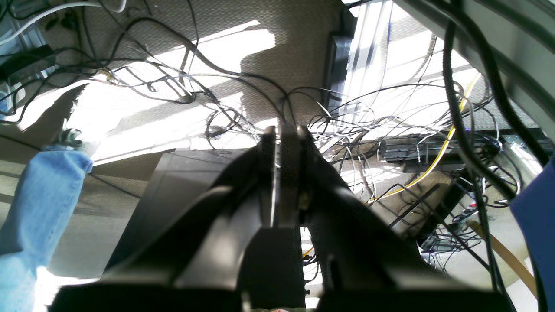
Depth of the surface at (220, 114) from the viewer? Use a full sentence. The estimated depth of the surface at (220, 114) from the camera is 0.745 meters.
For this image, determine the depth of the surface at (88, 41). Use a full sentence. The camera depth at the surface at (88, 41) is 0.588 meters.
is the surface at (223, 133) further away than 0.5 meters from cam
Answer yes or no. Yes.
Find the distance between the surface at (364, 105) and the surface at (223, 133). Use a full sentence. The distance of the surface at (364, 105) from the surface at (223, 133) is about 0.462 meters.
